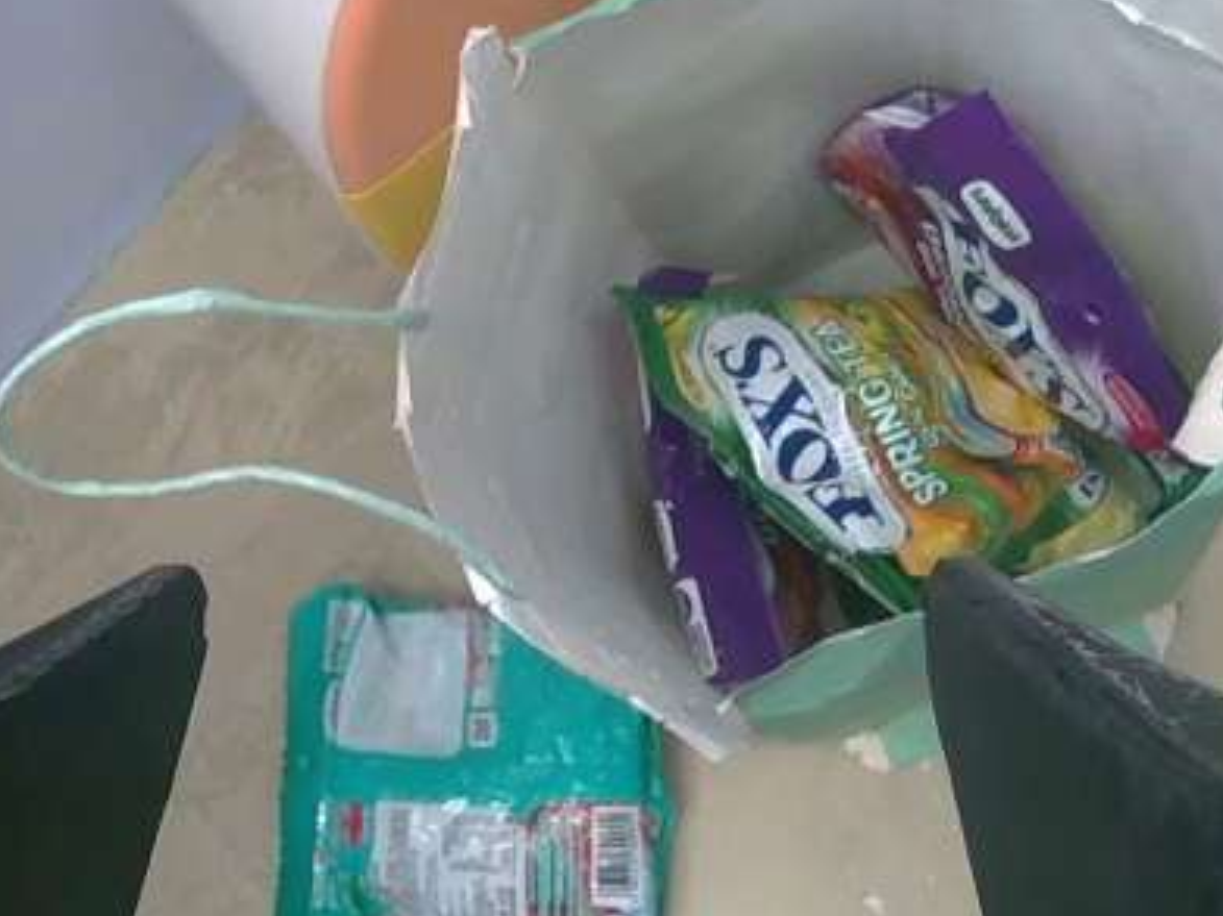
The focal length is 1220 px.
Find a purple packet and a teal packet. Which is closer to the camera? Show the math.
Purple packet: at (936, 170), depth ≈ 31.9 cm
Teal packet: at (470, 789), depth ≈ 44.9 cm
Comparison: 31.9 < 44.9
Answer: purple packet
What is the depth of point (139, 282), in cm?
61.7
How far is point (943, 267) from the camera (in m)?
0.37
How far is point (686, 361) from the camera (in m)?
0.38
